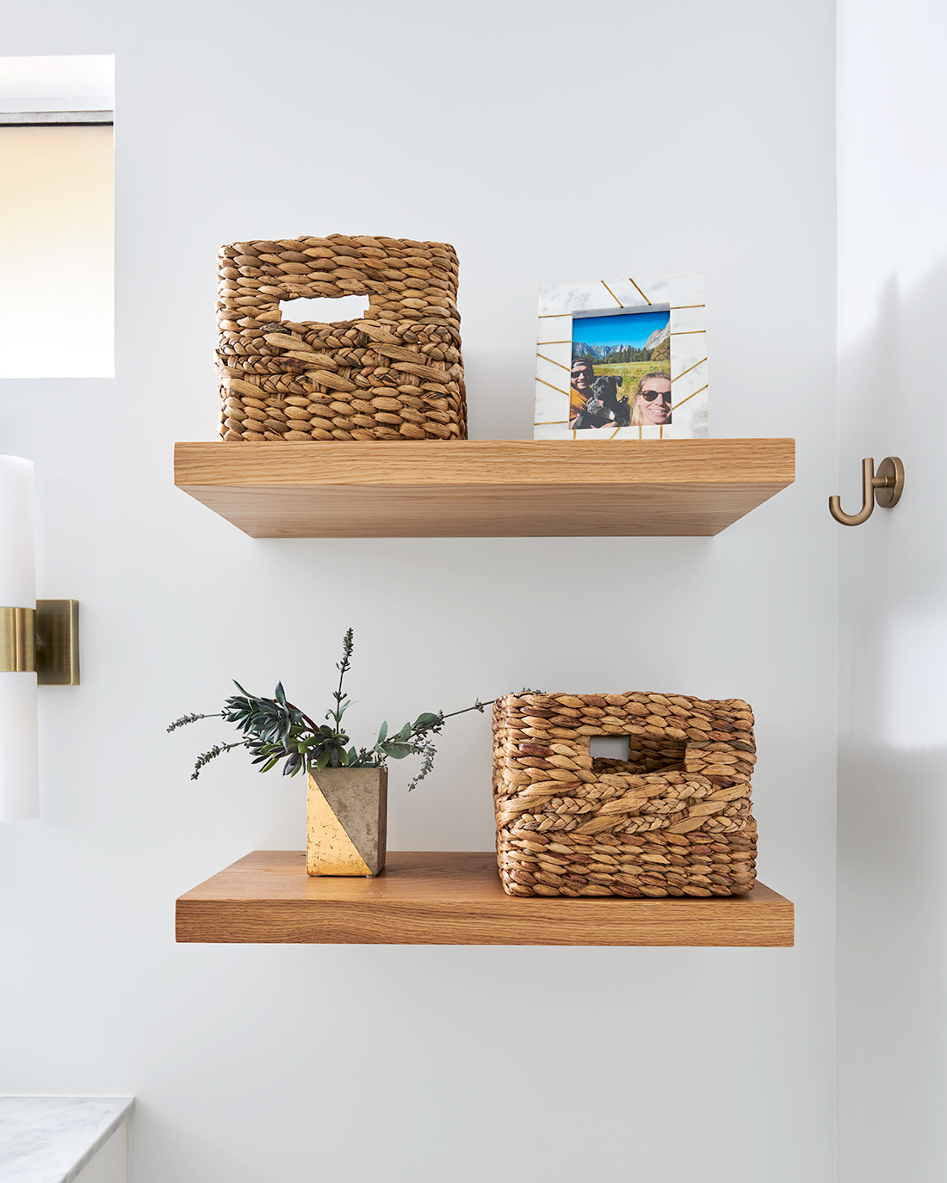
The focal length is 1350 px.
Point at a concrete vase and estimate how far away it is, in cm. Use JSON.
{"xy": [347, 821], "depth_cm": 139.1}
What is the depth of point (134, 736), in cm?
155.8
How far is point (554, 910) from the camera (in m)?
1.281
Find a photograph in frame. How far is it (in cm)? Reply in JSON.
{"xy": [622, 360], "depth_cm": 138.2}
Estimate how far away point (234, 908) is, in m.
1.296
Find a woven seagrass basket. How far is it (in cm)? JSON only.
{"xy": [624, 800], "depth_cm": 130.1}
